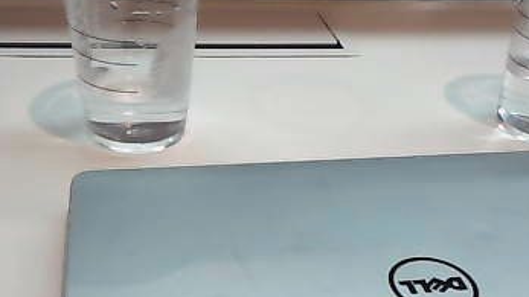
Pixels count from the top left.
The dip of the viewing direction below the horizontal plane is 30°.
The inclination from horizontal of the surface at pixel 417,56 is 0°.
